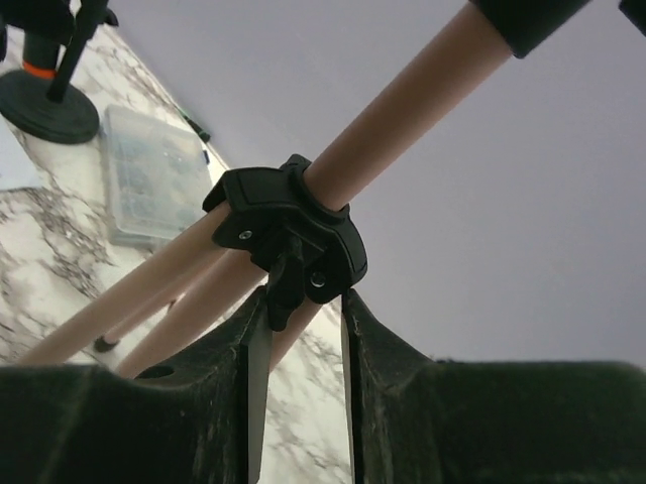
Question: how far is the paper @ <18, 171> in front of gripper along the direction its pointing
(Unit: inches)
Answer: 9.7 in.

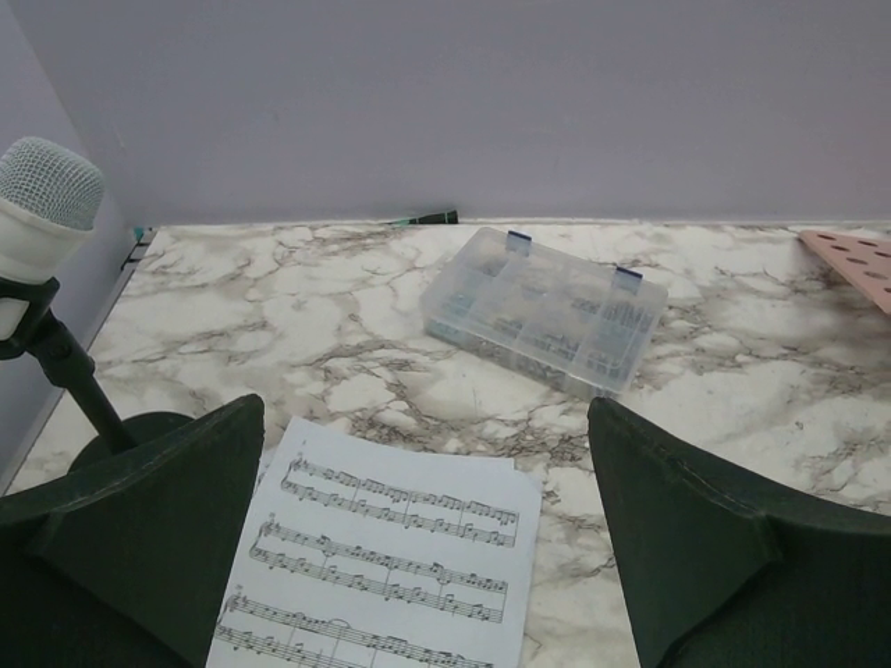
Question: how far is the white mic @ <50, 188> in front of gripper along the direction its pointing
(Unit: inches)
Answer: 5.6 in.

